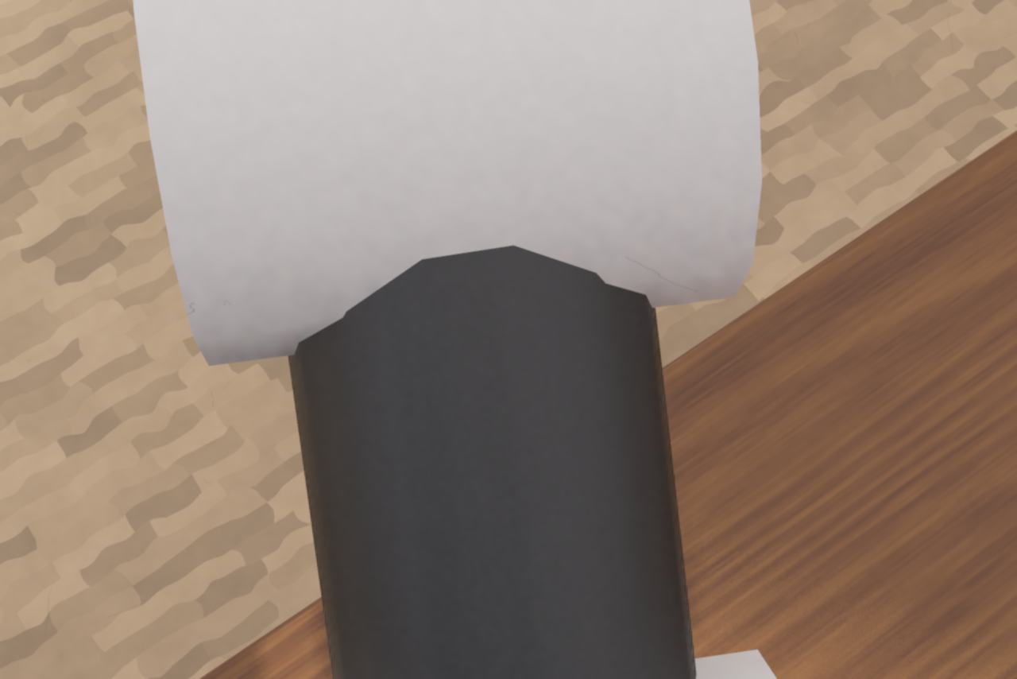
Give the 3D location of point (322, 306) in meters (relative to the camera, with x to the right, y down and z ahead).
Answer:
(-0.028, -0.005, 0.262)

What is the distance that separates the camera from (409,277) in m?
0.26

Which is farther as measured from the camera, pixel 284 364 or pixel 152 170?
pixel 152 170

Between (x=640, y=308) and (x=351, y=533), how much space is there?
2.28 inches

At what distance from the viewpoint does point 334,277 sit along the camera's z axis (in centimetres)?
25.7

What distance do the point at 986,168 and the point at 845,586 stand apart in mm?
160

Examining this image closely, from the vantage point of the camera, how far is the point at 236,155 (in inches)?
9.61

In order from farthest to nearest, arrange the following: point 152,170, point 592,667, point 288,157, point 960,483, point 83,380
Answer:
point 152,170
point 83,380
point 960,483
point 592,667
point 288,157

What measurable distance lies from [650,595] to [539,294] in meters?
0.05

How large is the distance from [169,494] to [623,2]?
3.784ft

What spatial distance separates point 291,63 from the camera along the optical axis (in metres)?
0.24

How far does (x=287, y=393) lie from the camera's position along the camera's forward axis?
139.4 centimetres

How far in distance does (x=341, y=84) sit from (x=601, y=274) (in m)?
0.05

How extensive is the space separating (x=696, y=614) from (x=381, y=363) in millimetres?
265

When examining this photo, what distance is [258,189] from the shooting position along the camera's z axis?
0.25 meters

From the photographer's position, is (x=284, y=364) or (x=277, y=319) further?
(x=284, y=364)

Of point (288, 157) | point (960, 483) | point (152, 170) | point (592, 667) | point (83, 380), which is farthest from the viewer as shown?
point (152, 170)

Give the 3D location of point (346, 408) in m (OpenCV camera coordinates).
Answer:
(-0.025, 0.011, 0.267)

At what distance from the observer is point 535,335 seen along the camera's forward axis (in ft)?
0.85

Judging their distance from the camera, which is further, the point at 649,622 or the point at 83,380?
the point at 83,380

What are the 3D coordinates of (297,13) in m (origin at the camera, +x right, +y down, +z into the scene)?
(-0.030, -0.046, 0.244)

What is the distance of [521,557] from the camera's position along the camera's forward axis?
263 mm

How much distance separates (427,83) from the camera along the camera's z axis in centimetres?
24.4
